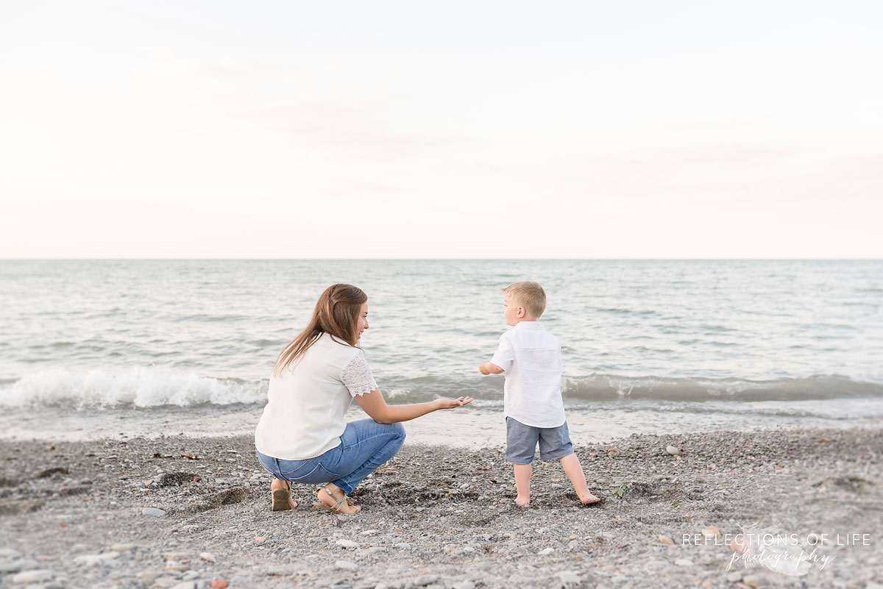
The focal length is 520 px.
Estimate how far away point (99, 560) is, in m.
2.410
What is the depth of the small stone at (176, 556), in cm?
258.6
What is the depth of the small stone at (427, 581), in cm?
241.0
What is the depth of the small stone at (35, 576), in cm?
213.3
